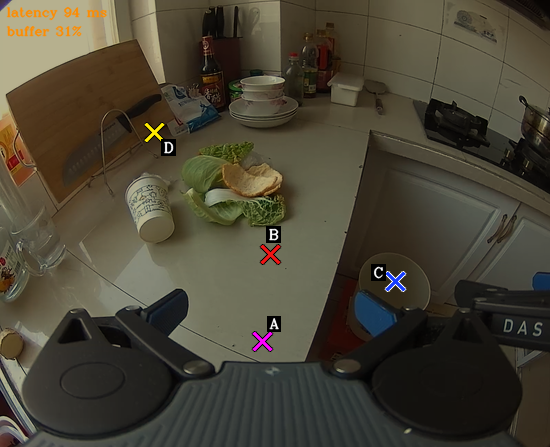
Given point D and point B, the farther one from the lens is point D.
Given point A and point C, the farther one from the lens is point C.
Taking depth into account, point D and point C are 93.5 centimetres apart.
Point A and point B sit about 12.1 centimetres from each other.
